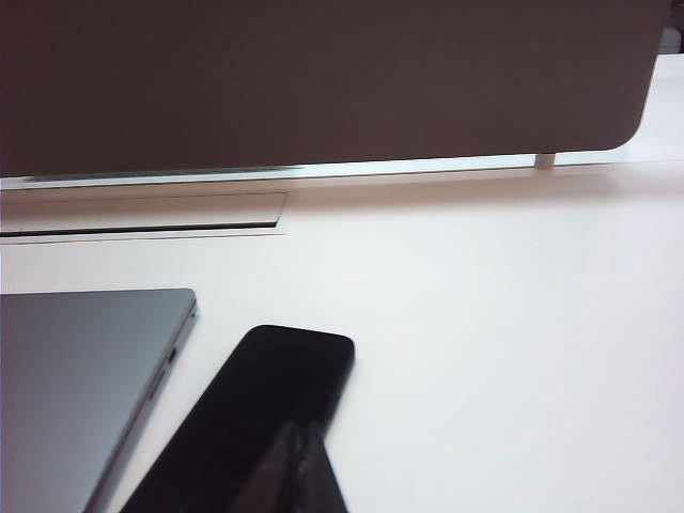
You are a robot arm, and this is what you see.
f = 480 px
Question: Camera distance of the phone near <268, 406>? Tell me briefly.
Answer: Close to 286 mm.

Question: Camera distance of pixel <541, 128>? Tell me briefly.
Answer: Close to 585 mm.

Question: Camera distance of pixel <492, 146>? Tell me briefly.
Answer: Close to 599 mm.

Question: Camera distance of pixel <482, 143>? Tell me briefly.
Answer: Close to 598 mm.

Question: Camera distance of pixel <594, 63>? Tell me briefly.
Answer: Close to 539 mm.

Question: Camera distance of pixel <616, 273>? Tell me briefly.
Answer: Close to 408 mm.

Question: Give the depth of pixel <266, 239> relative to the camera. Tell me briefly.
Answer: 494 mm or so.

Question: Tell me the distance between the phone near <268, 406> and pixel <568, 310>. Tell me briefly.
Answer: I'd say 232 mm.

